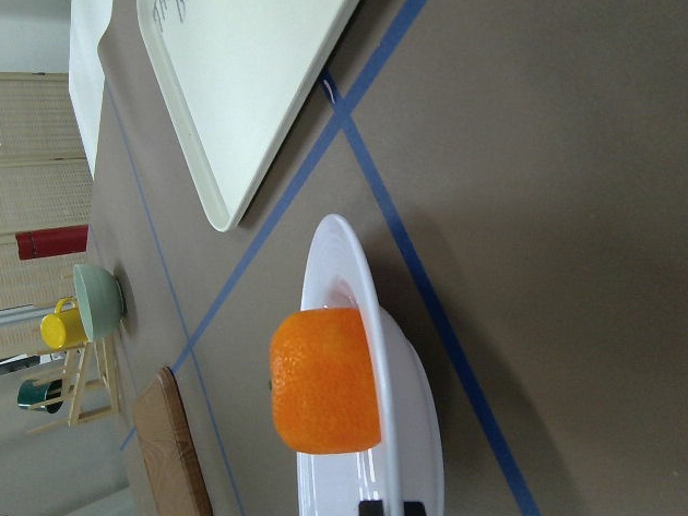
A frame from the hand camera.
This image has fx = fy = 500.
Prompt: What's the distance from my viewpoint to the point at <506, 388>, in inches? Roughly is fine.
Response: I'd estimate 8 inches.

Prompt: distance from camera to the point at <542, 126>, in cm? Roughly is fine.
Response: The camera is 18 centimeters from the point at <542, 126>.

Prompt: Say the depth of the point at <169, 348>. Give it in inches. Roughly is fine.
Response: It's 26 inches away.

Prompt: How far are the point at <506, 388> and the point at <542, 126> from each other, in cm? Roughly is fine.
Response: Just about 11 centimeters.

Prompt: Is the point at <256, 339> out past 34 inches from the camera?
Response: No

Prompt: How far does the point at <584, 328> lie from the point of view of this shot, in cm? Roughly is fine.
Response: The point at <584, 328> sits about 18 centimeters away.

